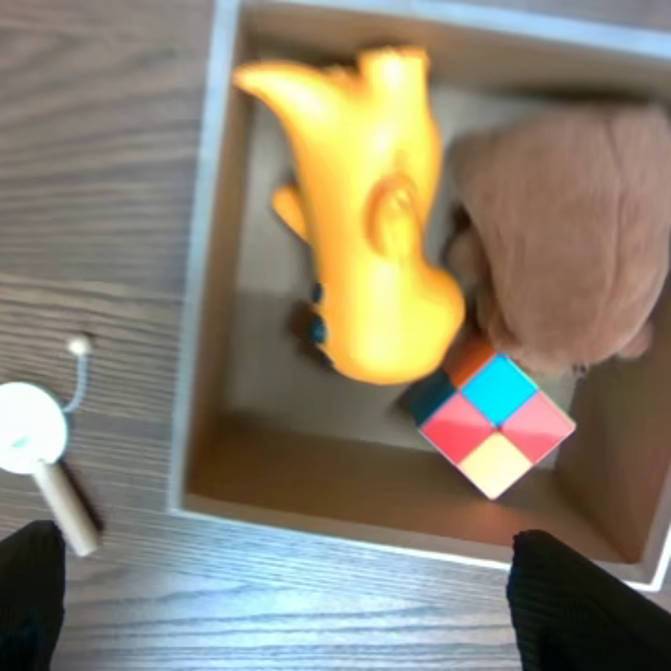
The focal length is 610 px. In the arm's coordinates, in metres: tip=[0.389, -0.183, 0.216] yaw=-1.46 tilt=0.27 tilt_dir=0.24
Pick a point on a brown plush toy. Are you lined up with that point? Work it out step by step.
Brown plush toy: pixel (565, 179)
Going straight down, the gripper lands at: (307, 323)
Gap right in the picture ~ 0.094 m
Gap up in the picture ~ 0.067 m
Picture right, in the arm's axes = (cos(yaw), sin(yaw)) = (cos(-1.46), sin(-1.46)) = (0.111, -0.994)
Picture up, in the arm's axes = (-sin(yaw), cos(yaw)) = (0.994, 0.111)
Move = gap right * picture right + gap up * picture up = 0.094 * (0.111, -0.994) + 0.067 * (0.994, 0.111) = (0.077, -0.086) m
New position = tip + move = (0.389, -0.183) + (0.077, -0.086) = (0.466, -0.269) m
Length of the move = sqrt(0.077**2 + (-0.086)**2) = 0.115 m
Lined up (within 0.02 m)? 0.115 >= 0.02, so no
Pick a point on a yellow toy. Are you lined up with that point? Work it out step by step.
Yellow toy: pixel (355, 114)
Going straight down, the gripper lands at: (307, 323)
Gap right in the picture ~ 0.018 m
Gap up in the picture ~ 0.091 m
Picture right, in the arm's axes = (cos(yaw), sin(yaw)) = (cos(-1.46), sin(-1.46)) = (0.111, -0.994)
Picture up, in the arm's axes = (-sin(yaw), cos(yaw)) = (0.994, 0.111)
Move = gap right * picture right + gap up * picture up = 0.018 * (0.111, -0.994) + 0.091 * (0.994, 0.111) = (0.092, -0.008) m
New position = tip + move = (0.389, -0.183) + (0.092, -0.008) = (0.481, -0.191) m
Length of the move = sqrt(0.092**2 + (-0.008)**2) = 0.092 m
Lined up (within 0.02 m)? 0.092 >= 0.02, so no
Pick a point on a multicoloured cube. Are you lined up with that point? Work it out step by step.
Multicoloured cube: pixel (491, 420)
Going straight down, the gripper lands at: (307, 323)
Gap right in the picture ~ 0.082 m
Gap up in the picture ~ -0.033 m
Picture right, in the arm's axes = (cos(yaw), sin(yaw)) = (cos(-1.46), sin(-1.46)) = (0.111, -0.994)
Picture up, in the arm's axes = (-sin(yaw), cos(yaw)) = (0.994, 0.111)
Move = gap right * picture right + gap up * picture up = 0.082 * (0.111, -0.994) + (-0.033) * (0.994, 0.111) = (-0.024, -0.085) m
New position = tip + move = (0.389, -0.183) + (-0.024, -0.085) = (0.365, -0.268) m
Length of the move = sqrt((-0.024)**2 + (-0.085)**2) = 0.088 m
Lined up (within 0.02 m)? 0.088 >= 0.02, so no
